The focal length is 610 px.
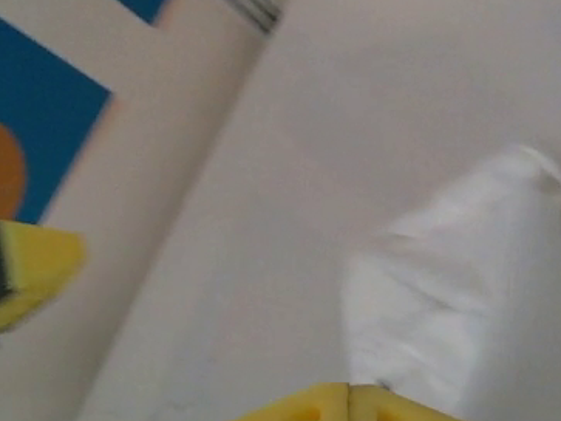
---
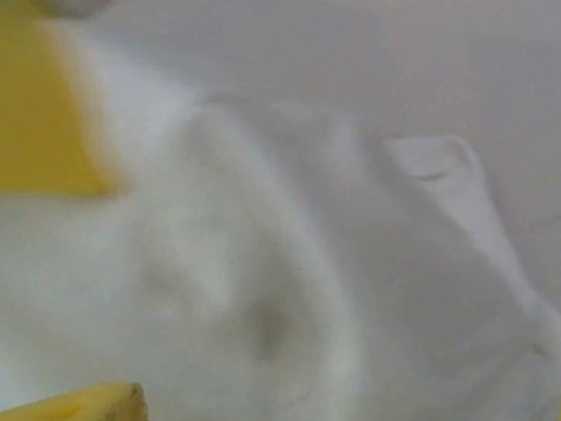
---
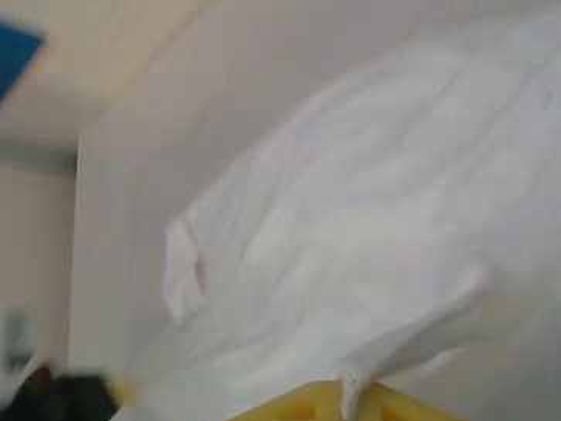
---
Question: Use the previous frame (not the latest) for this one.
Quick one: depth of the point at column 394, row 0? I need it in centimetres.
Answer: ~55.9 cm

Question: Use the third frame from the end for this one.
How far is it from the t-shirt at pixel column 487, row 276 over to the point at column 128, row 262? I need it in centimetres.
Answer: ~54.3 cm

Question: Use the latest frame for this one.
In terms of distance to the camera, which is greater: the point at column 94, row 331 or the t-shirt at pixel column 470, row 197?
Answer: The point at column 94, row 331

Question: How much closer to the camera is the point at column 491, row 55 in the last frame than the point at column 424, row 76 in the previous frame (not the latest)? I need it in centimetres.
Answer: 11.0 cm

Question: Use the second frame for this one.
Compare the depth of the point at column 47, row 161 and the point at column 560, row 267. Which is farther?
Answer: The point at column 560, row 267

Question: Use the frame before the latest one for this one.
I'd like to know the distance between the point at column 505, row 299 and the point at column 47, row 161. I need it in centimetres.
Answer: ~28.8 cm

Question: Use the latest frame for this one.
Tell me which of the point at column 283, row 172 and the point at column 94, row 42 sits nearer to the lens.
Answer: The point at column 283, row 172

